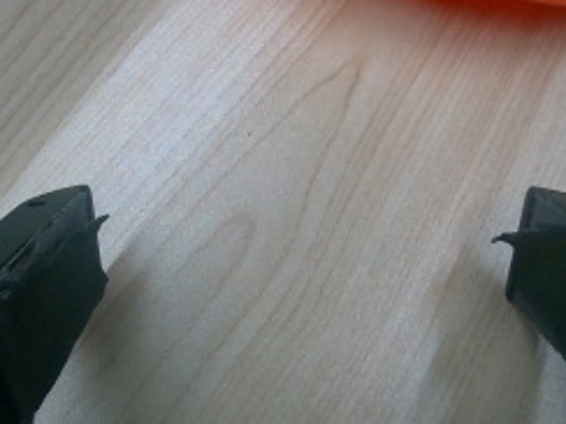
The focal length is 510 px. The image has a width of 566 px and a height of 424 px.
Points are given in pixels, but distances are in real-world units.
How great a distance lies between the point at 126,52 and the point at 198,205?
0.046m

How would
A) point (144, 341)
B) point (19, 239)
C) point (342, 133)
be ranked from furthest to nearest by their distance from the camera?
point (342, 133), point (144, 341), point (19, 239)

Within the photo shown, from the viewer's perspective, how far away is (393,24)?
0.432 ft

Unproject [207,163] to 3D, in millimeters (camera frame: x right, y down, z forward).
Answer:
(-17, -11, 113)

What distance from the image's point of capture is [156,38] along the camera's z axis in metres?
0.127

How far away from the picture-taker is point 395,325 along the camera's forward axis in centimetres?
10.1

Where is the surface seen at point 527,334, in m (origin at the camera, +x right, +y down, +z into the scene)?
(0.049, 0.025, 0.101)

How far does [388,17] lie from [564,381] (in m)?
0.094

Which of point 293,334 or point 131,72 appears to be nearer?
point 293,334

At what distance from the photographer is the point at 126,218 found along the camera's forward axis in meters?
0.107

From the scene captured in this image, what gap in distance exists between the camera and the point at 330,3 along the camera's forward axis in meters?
0.133

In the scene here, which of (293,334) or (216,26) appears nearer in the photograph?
(293,334)

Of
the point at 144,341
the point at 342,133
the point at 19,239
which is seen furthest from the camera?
the point at 342,133

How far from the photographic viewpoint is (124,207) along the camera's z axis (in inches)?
4.26

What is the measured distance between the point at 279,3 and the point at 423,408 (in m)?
0.103

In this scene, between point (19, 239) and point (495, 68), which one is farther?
point (495, 68)

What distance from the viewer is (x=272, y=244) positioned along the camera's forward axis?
0.349 ft

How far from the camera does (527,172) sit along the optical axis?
0.381 feet

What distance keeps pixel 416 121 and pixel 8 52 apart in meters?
0.101

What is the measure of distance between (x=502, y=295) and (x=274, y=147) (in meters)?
0.058

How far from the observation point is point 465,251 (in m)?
0.108

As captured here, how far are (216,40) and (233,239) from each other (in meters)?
0.054

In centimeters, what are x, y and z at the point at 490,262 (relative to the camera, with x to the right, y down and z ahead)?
(4.4, 1.1, 10.7)
